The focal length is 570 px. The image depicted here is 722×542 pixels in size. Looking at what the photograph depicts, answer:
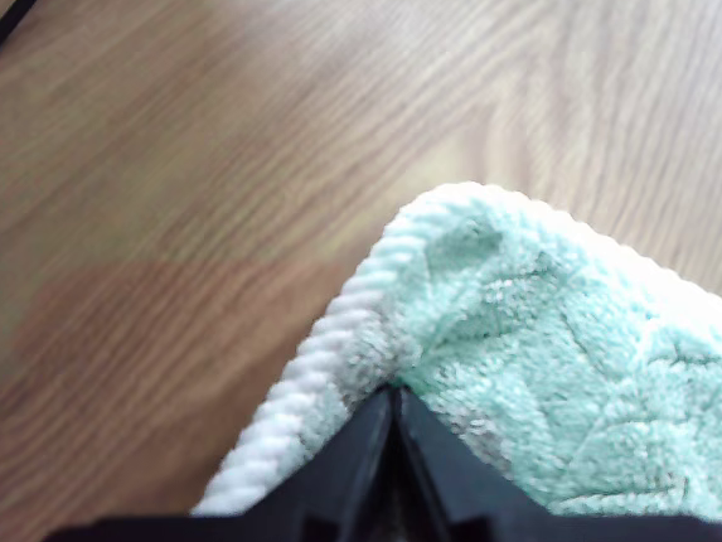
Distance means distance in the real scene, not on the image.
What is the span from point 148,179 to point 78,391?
58 millimetres

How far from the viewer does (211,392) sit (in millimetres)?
136

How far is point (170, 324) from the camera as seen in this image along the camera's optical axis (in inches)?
5.59

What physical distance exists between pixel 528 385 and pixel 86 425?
0.10 meters

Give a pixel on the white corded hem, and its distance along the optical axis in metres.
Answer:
(339, 324), 0.129 metres

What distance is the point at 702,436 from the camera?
122mm

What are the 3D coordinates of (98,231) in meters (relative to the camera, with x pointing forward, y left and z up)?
(0.152, 0.069, 0.010)

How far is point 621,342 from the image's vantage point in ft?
0.41

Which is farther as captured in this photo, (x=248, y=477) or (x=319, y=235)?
(x=319, y=235)

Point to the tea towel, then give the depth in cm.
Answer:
(566,363), 12.7 cm

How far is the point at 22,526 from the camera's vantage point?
0.12 m

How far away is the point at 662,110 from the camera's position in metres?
0.17

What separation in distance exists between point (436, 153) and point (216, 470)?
0.335 ft

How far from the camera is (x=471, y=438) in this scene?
12.5 cm

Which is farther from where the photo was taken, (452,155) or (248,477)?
(452,155)

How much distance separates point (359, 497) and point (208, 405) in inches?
2.36

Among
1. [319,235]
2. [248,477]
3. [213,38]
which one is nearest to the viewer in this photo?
[248,477]

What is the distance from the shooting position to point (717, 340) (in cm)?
12.9

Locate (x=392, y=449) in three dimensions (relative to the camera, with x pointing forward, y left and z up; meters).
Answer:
(0.117, -0.007, -0.037)
